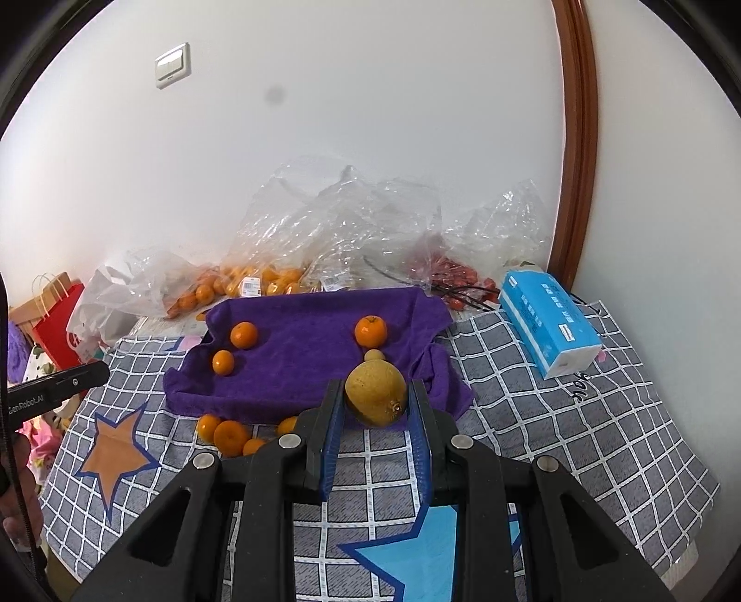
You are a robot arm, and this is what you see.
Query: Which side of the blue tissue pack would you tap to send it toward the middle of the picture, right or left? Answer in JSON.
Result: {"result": "right"}
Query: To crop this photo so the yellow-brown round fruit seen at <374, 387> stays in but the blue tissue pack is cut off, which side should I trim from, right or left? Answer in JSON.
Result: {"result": "right"}
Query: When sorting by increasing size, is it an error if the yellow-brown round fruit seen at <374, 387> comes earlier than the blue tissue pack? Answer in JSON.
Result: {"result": "no"}
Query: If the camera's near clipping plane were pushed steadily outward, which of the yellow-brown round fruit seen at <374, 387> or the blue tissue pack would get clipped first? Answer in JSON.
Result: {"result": "the yellow-brown round fruit"}
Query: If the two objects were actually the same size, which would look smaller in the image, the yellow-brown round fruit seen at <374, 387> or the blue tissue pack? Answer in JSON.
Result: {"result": "the blue tissue pack"}
